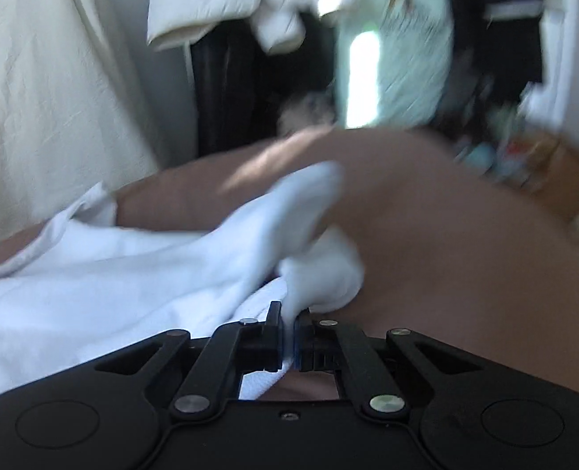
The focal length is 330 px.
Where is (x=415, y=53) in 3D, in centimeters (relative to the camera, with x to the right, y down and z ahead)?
(33.4, -48.2, 74.3)

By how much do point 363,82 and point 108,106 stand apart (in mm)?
601

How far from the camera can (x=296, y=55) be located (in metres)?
0.758

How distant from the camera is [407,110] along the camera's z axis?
825 millimetres

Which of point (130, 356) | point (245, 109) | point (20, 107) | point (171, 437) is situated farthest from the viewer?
point (245, 109)

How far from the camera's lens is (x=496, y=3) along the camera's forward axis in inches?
31.64

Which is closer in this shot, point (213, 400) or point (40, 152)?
point (213, 400)

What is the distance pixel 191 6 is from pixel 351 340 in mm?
670

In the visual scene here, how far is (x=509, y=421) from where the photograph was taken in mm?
45

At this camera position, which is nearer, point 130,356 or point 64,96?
point 130,356

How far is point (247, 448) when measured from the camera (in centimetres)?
4.6

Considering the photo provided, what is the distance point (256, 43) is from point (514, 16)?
3.191 feet

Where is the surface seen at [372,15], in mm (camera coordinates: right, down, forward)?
(204, -542, 672)

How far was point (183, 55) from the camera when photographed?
719 mm

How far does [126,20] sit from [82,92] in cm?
20.2

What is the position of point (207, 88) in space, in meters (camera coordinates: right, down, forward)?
(-0.195, -0.349, 0.720)

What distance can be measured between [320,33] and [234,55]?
23.0 cm

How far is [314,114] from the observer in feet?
2.826

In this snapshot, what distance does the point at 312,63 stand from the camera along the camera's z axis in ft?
2.590

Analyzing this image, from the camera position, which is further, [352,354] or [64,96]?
[64,96]

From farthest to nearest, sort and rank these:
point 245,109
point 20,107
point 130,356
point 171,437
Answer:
point 245,109 → point 20,107 → point 130,356 → point 171,437

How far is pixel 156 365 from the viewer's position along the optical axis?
0.068 meters

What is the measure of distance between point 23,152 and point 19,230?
6.53 inches
